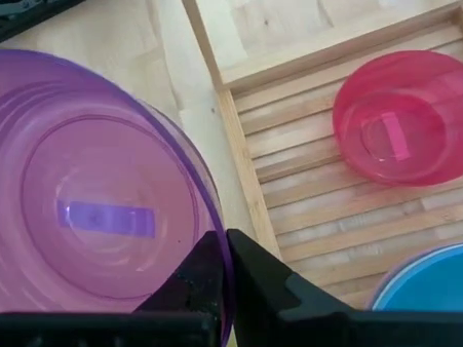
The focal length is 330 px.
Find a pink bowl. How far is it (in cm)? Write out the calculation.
Location: (413, 115)
Endpoints: (415, 50), (415, 186)
Apparent span = 186 − 50 = 136 px
True span ≈ 11.6 cm
Distance = focal length × true span / apparent span = 330 × 11.6 / 136 = 28.1 cm
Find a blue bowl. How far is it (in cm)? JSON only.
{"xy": [452, 279], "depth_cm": 19.2}
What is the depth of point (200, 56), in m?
0.387
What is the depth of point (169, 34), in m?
0.405
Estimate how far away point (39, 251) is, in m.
0.142
